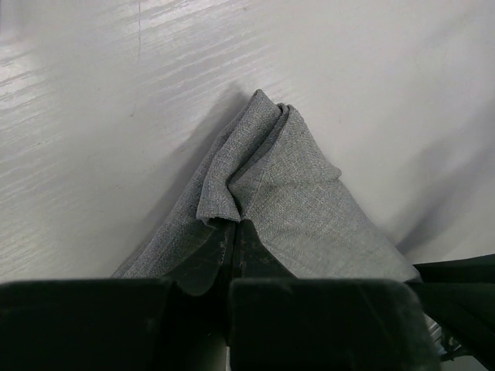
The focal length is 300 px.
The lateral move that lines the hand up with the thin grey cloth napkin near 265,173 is 1.4 cm right.
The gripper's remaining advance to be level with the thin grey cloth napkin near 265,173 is 2.1 cm.
